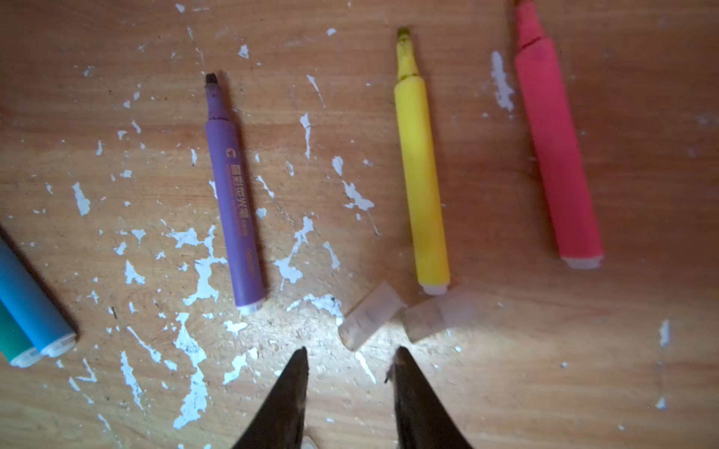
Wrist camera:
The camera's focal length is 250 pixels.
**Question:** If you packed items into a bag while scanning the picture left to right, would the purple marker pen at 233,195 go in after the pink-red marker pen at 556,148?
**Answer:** No.

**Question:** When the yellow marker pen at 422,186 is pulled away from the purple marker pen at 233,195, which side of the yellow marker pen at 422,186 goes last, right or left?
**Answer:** Left.

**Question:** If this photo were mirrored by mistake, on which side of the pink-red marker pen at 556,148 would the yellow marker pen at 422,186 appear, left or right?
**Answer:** Right.

